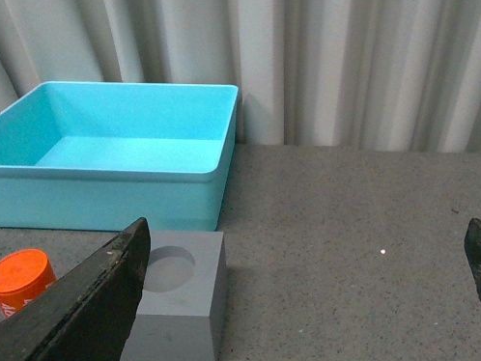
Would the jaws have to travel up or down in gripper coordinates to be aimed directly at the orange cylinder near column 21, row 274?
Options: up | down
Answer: down
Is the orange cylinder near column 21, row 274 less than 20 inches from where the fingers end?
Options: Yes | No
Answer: Yes
